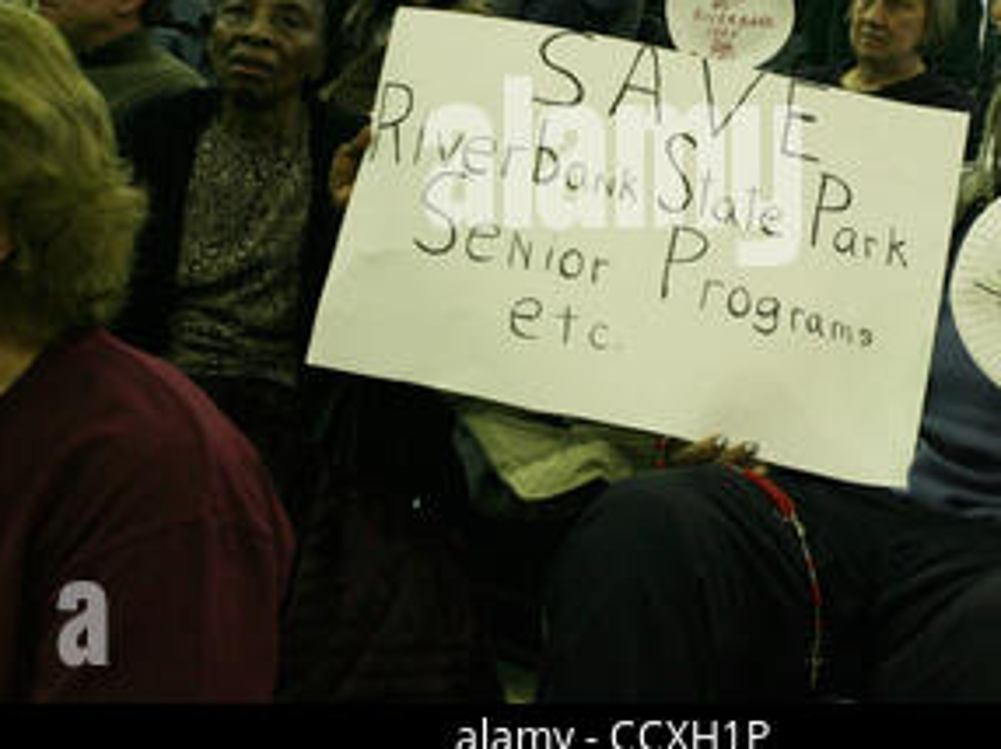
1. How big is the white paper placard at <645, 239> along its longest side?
2.2 ft
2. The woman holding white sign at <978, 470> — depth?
4.9 ft
